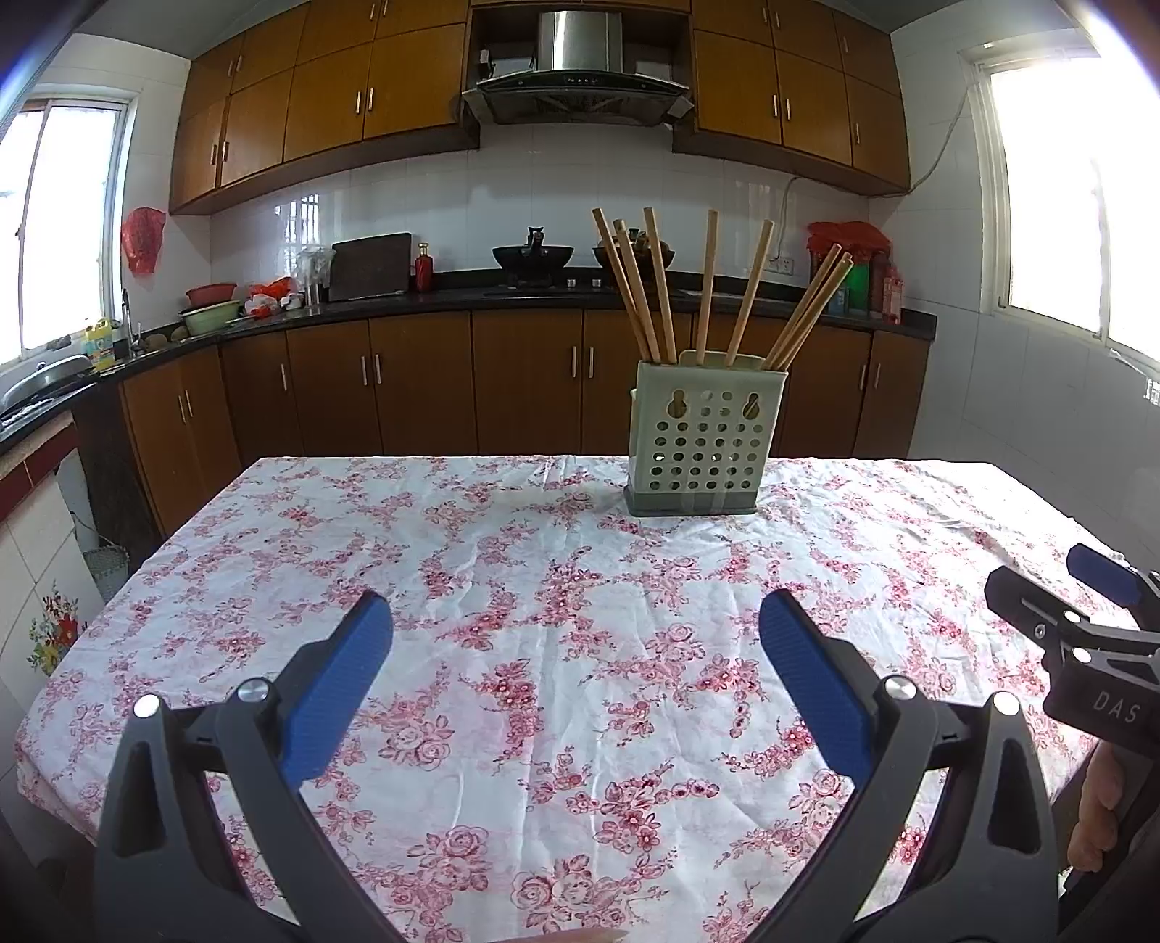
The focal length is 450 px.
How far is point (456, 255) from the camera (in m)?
1.813
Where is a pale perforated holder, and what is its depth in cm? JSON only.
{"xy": [702, 423], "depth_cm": 37.4}
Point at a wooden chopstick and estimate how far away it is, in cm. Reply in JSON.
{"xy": [670, 342], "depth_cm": 33.0}
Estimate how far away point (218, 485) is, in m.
1.424
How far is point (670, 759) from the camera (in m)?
0.188
